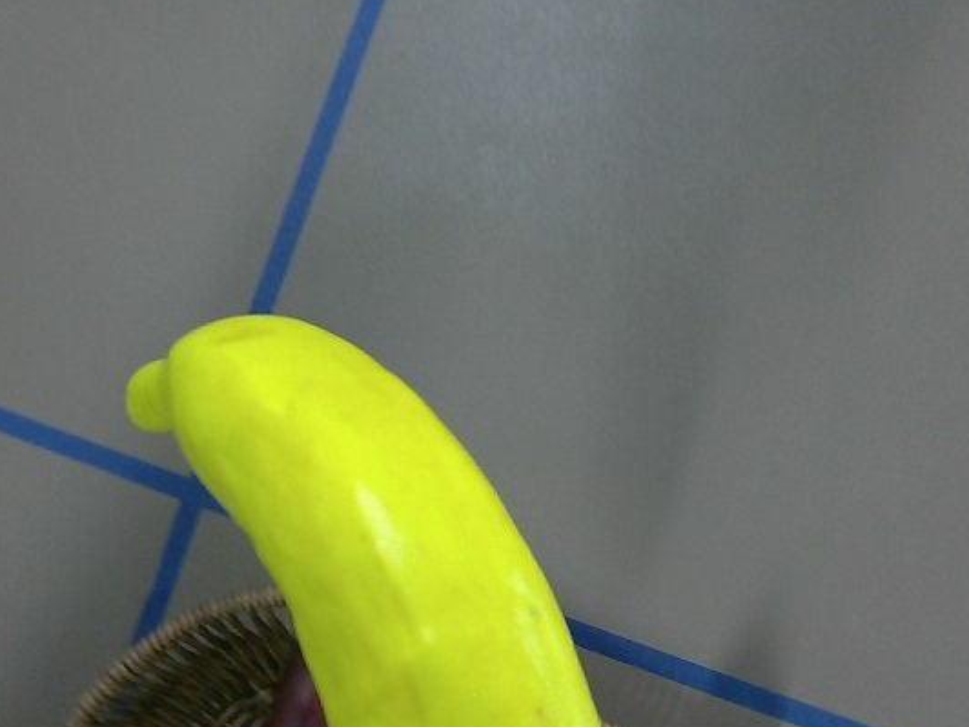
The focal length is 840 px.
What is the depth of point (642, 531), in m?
0.36
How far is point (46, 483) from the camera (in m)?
0.37
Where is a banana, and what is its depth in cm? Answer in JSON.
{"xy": [432, 631], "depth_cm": 13.4}
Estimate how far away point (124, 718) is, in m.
0.33
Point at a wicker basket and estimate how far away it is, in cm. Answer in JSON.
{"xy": [193, 686], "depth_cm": 33.9}
